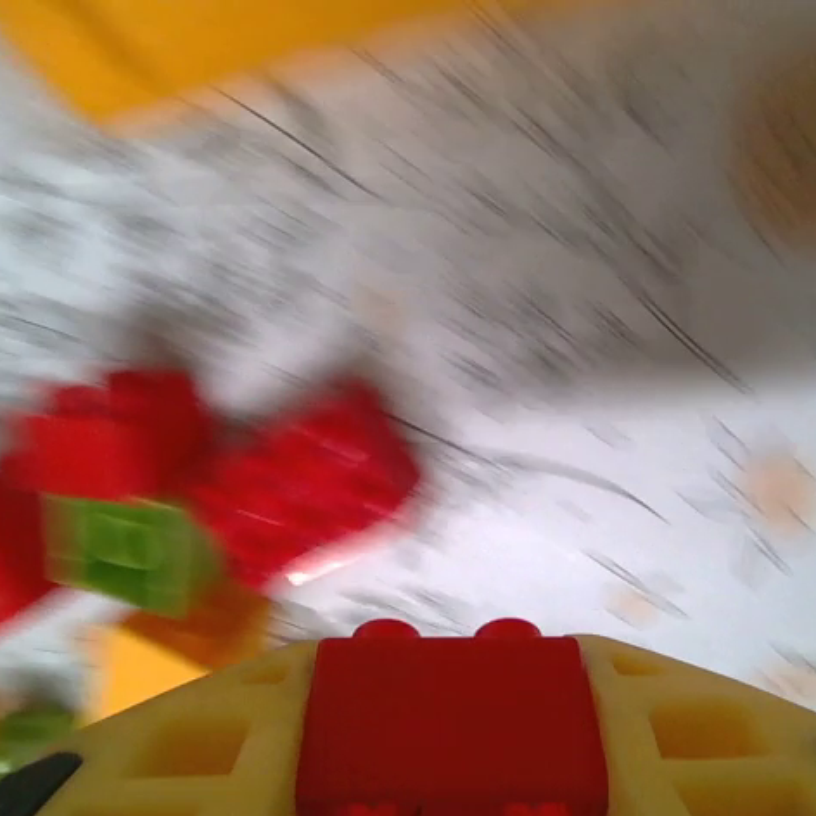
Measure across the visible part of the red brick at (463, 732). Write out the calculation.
Actual size: about 2.9 cm
Edge pixels: (303, 732), (599, 732)
Size in pixels = 599 - 303 = 296 px
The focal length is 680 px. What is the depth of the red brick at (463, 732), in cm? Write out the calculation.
Distance from the camera = focal length * actual size / size in pixels = 680 * 2.9 / 296 = 6.7 cm
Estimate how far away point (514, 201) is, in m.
0.137
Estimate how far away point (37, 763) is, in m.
0.062
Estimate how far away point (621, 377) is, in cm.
14.1
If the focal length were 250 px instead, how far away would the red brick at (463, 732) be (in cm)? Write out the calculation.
Distance from the camera = focal length * actual size / size in pixels = 250 * 2.9 / 296 = 2.4 cm
